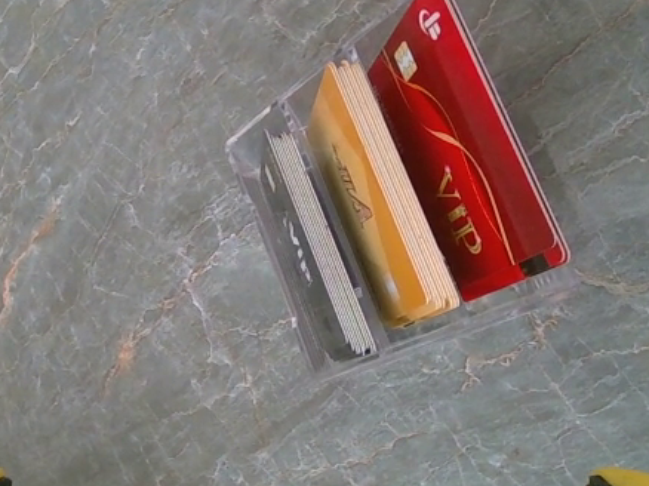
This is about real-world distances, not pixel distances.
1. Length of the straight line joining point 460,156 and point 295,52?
5 inches.
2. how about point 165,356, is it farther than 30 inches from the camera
No.
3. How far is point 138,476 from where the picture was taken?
12 inches.
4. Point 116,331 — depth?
13 inches.
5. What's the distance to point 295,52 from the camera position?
11 inches.
